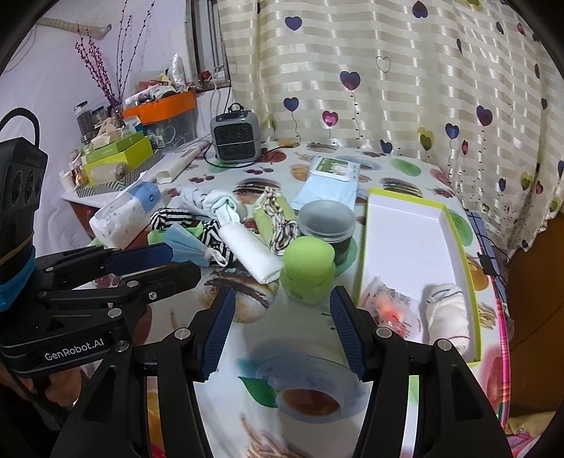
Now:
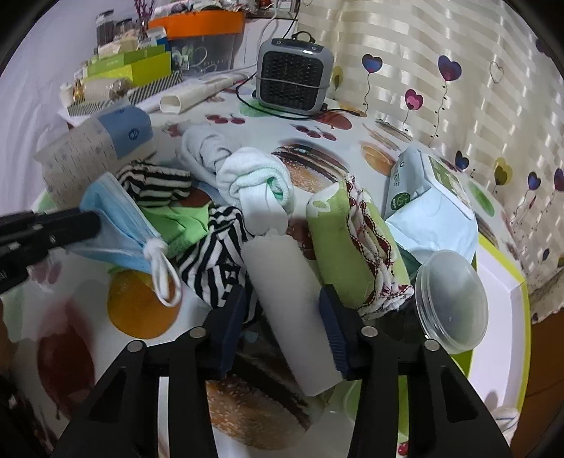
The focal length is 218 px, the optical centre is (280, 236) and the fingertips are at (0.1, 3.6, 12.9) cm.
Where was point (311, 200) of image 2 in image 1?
[253, 206]
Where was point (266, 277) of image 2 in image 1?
[232, 242]
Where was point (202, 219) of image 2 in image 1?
[199, 228]
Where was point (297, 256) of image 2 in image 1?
[245, 230]
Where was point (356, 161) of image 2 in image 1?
[285, 179]
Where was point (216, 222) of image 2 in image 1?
[207, 228]
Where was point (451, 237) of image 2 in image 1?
[332, 195]
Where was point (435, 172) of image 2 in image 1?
[319, 166]
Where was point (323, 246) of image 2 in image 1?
[260, 226]
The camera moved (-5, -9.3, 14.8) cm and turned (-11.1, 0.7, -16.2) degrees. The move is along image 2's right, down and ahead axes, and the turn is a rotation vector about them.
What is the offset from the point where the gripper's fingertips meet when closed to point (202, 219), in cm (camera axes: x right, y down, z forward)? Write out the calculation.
Match in image 1: (199, 228)
Lens distortion: small
With the camera's turn undone = (199, 228) rotated by (11.1, -0.7, 16.2) degrees = (205, 161)
Disparity in y = 161 - 219 = -58 px
Pixels from centre = 161 - 236 = -75 px
Depth = (focal length · move down - pixels from centre · move ahead) / disparity = (218 · (-9.3) - (-75) · 14.8) / (-58) = (-2027.4 - (-1110)) / (-58) = -917.4 / (-58) = 15.8 cm
Right of the camera ≈ -6.0 cm
Down from the camera ≈ -1.3 cm
From the fingertips = (right, down, depth) - fingertips = (-6.0, -1.3, 15.8) - (0.1, 3.6, 12.9) = (-6.1, -4.9, 2.9) cm
Would closing now pinch that exact spot? no
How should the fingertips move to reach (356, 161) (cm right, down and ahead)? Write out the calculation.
Match in image 1: (285, 179)
Lens distortion: too large to triangulate
Depth ≈ 26.6 cm
Right of the camera ≈ 10.1 cm
Down from the camera ≈ -10.0 cm
From the fingertips = (right, down, depth) - fingertips = (10.1, -10.0, 26.6) - (0.1, 3.6, 12.9) = (10.0, -13.6, 13.7) cm
Would closing now pinch that exact spot? no
